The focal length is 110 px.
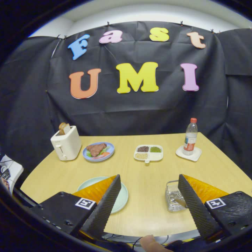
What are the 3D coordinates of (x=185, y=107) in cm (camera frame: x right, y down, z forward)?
(50.7, -19.5, 88.0)

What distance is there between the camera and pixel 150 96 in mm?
899

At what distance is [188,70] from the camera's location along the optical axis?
2.488ft

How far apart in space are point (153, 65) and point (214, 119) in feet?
2.630

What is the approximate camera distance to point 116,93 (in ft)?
3.014

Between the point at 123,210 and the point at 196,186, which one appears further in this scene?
the point at 123,210

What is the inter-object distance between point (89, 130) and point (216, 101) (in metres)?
1.221

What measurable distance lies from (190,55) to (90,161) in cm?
123.3

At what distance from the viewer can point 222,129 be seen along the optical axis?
0.791 m

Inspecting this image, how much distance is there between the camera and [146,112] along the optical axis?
3.096ft

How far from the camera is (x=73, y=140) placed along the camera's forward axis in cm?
61.2

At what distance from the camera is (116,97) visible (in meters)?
0.930

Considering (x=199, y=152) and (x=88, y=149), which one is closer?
(x=199, y=152)

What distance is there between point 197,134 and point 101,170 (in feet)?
2.494

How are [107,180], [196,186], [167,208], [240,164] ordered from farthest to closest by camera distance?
1. [240,164]
2. [167,208]
3. [107,180]
4. [196,186]

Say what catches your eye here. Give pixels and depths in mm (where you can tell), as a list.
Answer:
- pale green plate [123,196]: 324 mm
- wire holder [174,196]

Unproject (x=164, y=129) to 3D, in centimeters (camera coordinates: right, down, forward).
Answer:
(34.4, 3.0, 96.9)

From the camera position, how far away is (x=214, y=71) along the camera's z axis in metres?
0.666
